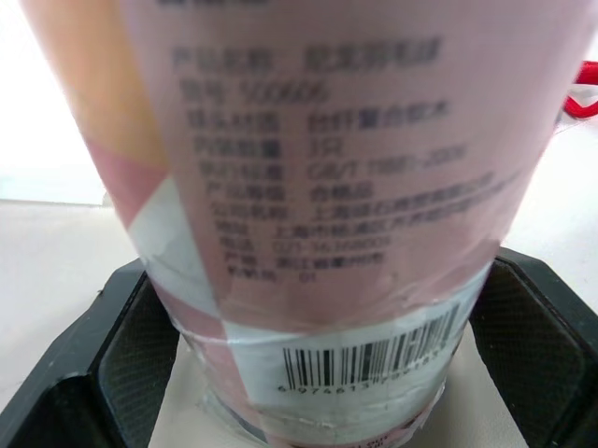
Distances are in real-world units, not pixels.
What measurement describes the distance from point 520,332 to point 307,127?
0.181 ft

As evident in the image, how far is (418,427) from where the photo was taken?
7.6cm

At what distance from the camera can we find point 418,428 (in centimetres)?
7.7

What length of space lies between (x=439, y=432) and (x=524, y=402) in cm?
2.0

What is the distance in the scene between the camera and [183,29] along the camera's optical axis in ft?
0.119

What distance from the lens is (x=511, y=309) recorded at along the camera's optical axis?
67 millimetres

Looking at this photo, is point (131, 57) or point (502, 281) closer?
point (131, 57)

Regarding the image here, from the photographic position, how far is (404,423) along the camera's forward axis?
0.069 meters

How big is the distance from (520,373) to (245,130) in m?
0.064

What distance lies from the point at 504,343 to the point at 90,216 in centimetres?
14.2

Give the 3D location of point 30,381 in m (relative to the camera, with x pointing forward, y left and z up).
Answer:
(0.054, 0.040, -0.023)

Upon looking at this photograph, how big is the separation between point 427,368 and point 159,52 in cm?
6.1

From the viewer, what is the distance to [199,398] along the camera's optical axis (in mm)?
83

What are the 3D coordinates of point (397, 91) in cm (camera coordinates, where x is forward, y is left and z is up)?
(3.8, -1.0, 1.4)

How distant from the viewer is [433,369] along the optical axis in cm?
6.5

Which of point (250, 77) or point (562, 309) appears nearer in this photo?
point (250, 77)

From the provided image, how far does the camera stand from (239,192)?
4.5 cm

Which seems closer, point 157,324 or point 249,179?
point 249,179

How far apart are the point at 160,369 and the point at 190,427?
1.7cm

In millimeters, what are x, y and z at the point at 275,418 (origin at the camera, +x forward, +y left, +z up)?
(63, 4, -34)

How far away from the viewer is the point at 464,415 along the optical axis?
79mm
